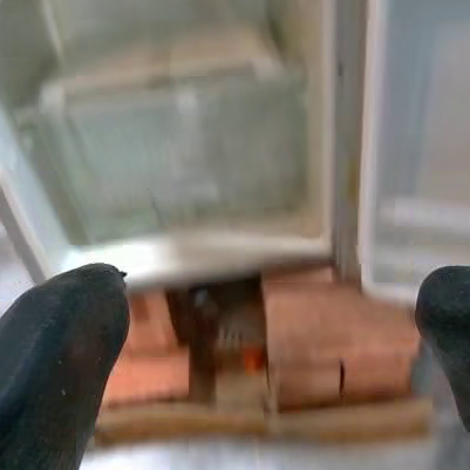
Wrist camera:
The longest measurement of the crisper drawer located at (212, 151) is around 348 mm.
From where the picture was taken, the crisper drawer located at (212, 151) is about 673 mm away.
